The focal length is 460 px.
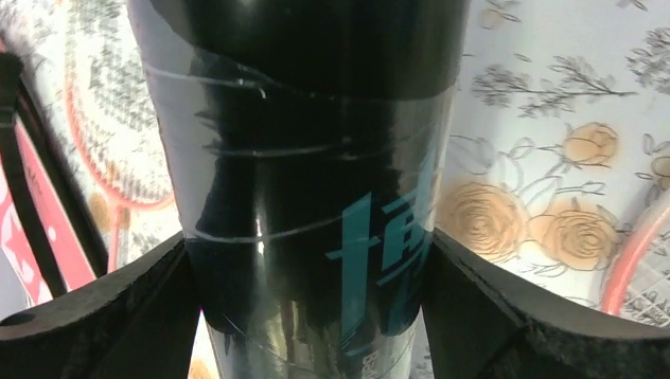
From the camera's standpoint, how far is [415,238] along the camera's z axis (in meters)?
0.104

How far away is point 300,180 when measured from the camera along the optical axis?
0.083m

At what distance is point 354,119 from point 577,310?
5.0 centimetres

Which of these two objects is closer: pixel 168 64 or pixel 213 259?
pixel 168 64

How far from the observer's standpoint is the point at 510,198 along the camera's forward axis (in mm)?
206

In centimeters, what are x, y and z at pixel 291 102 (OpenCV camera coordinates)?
(-0.7, -1.4, 7.4)

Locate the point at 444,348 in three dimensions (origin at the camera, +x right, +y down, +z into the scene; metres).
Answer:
(0.028, 0.041, 0.120)

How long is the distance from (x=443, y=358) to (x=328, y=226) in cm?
5.8

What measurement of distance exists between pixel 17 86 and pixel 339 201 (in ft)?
1.579

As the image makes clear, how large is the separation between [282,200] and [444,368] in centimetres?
6.8

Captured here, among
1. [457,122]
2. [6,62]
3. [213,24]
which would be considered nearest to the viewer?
[213,24]

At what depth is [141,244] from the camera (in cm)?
39.5

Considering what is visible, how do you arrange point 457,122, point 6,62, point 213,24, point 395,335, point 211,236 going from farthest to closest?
point 6,62 → point 457,122 → point 395,335 → point 211,236 → point 213,24

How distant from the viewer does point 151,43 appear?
7.7 centimetres

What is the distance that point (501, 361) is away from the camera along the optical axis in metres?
0.084

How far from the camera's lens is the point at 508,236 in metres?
0.211

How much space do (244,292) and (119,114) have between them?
0.319 meters

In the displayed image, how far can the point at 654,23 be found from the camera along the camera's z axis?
16.3 centimetres

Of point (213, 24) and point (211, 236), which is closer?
point (213, 24)

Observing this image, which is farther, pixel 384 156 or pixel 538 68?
pixel 538 68

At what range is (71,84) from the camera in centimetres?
39.8

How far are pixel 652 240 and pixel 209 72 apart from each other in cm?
17.9

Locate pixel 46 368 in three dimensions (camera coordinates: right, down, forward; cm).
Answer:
(-3.9, 2.4, 6.0)
